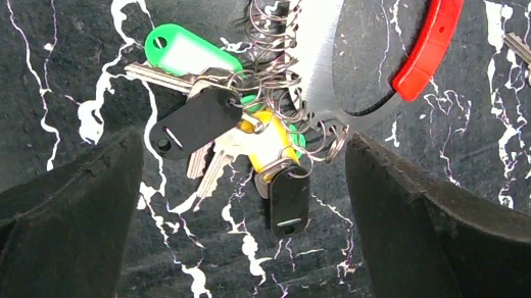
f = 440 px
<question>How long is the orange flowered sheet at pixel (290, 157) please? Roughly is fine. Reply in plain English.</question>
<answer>This image doesn't seem to have an orange flowered sheet in it.</answer>
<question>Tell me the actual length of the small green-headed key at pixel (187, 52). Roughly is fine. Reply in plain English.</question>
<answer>It's about 0.04 m long.</answer>
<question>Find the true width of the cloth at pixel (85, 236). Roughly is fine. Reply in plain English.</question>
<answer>I don't see any cloth in this image.</answer>
